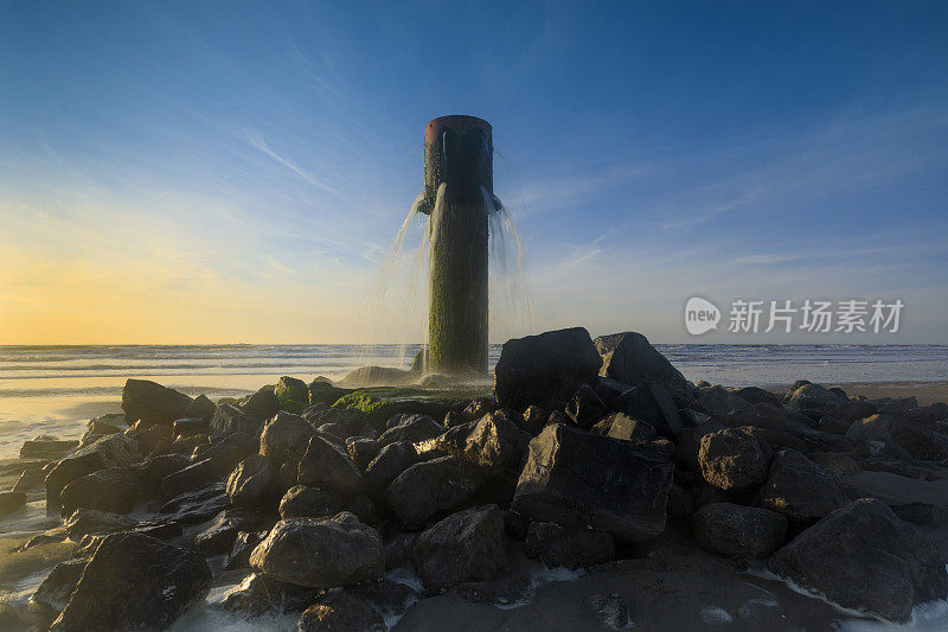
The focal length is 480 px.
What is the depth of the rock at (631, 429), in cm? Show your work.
Edge pixels: (611, 422), (654, 438)
True size ≈ 30.5 cm
Size in pixels = sqrt((654 - 611)^2 + (438 - 422)^2) = 46 px
Depth = focal length * true size / size in pixels = 480 * 30.5 / 46 = 318.3 cm
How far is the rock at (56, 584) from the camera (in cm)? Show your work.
Edge pixels: (81, 558), (53, 611)
True size ≈ 32.1 cm
Size in pixels = sqrt((81 - 53)^2 + (611 - 558)^2) = 60 px
Depth = focal length * true size / size in pixels = 480 * 32.1 / 60 = 256.8 cm
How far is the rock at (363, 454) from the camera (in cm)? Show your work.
Edge pixels: (345, 447), (381, 447)
True size ≈ 26.6 cm
Size in pixels = 381 - 345 = 36 px
Depth = focal length * true size / size in pixels = 480 * 26.6 / 36 = 354.7 cm
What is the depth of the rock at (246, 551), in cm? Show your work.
Edge pixels: (225, 569), (266, 532)
True size ≈ 32.2 cm
Size in pixels = sqrt((266 - 225)^2 + (569 - 532)^2) = 55 px
Depth = focal length * true size / size in pixels = 480 * 32.2 / 55 = 281.0 cm
